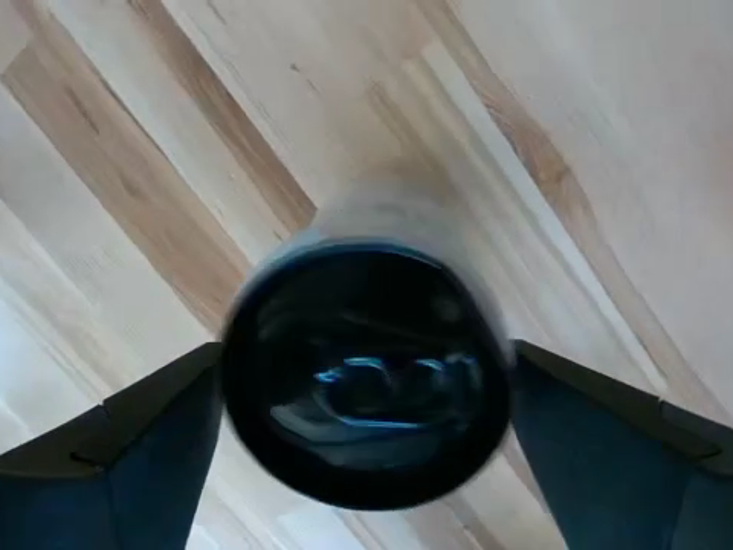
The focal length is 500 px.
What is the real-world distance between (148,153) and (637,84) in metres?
0.222

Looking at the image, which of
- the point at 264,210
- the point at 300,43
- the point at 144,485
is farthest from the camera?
the point at 264,210

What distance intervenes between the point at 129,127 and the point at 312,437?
19.3cm

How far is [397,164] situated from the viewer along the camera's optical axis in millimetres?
231

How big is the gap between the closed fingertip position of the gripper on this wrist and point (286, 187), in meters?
0.146

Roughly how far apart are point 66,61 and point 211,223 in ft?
0.334

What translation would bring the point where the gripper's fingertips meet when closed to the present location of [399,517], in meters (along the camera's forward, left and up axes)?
(0.176, -0.018, -0.120)

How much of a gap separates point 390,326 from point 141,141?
18.7 centimetres

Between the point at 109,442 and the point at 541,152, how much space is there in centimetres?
21.5

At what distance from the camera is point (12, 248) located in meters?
0.249

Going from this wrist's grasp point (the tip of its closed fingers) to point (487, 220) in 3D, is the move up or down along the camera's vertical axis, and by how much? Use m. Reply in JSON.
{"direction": "up", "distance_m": 0.045}

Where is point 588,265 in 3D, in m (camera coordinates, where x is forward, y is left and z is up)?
(0.242, -0.104, 0.005)

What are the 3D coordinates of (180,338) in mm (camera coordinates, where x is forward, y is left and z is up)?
(260, 101, -34)

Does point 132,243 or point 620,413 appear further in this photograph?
point 132,243

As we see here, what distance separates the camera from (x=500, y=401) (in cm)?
10.7

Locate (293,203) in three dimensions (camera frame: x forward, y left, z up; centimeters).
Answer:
(23.8, 3.6, 3.4)

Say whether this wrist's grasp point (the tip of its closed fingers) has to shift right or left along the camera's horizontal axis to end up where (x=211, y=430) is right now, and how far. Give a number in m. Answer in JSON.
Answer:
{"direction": "left", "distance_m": 0.030}

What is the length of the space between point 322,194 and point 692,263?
0.174 metres

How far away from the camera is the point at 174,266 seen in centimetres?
24.9

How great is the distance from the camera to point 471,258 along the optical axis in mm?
243

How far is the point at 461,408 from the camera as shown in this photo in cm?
10.6

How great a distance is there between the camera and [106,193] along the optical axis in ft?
0.785

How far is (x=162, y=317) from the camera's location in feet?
0.843

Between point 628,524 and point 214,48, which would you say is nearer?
point 628,524

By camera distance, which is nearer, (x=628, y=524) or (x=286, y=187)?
(x=628, y=524)

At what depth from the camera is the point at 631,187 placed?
231 millimetres

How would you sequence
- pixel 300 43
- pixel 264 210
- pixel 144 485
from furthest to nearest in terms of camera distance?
pixel 264 210 → pixel 300 43 → pixel 144 485
